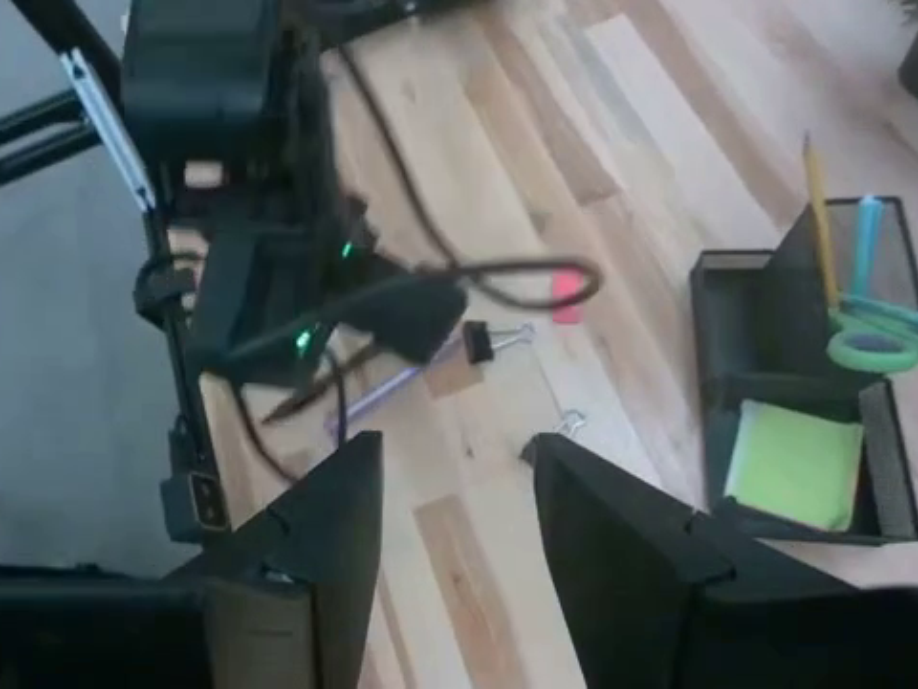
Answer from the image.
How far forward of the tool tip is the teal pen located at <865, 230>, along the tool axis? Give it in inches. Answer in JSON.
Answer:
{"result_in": 12}
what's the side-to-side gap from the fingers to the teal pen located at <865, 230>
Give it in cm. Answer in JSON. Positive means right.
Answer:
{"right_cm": 28}
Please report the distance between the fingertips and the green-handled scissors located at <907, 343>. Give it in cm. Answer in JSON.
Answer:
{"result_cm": 33}
